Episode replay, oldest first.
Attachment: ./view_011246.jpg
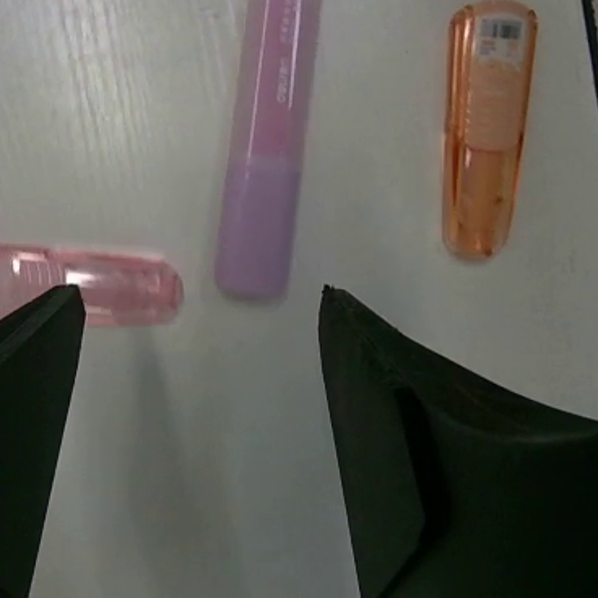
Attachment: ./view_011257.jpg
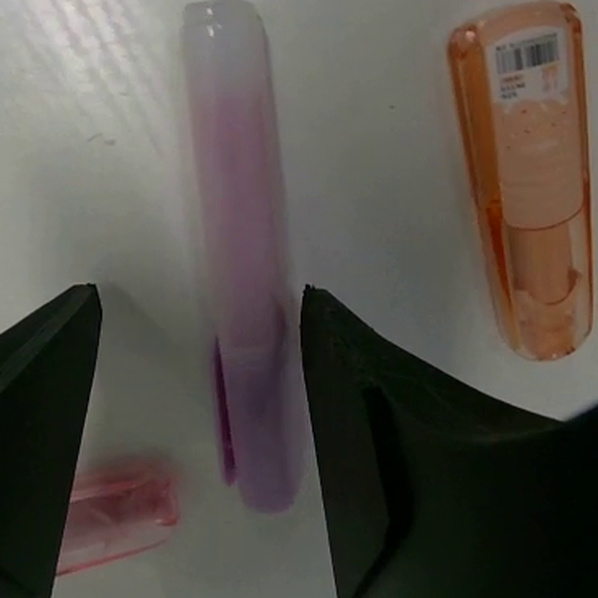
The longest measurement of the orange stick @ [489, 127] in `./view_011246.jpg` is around 85 mm.
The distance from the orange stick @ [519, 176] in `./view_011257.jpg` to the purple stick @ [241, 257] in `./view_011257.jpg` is 65 mm.
